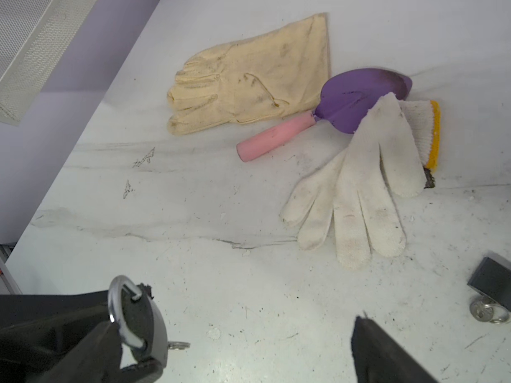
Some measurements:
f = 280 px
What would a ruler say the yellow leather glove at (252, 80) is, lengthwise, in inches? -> 9.5 inches
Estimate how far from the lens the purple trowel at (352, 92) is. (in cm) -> 31.8 centimetres
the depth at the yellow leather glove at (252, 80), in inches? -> 15.7 inches
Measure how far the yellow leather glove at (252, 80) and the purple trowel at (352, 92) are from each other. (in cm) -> 14.0 centimetres
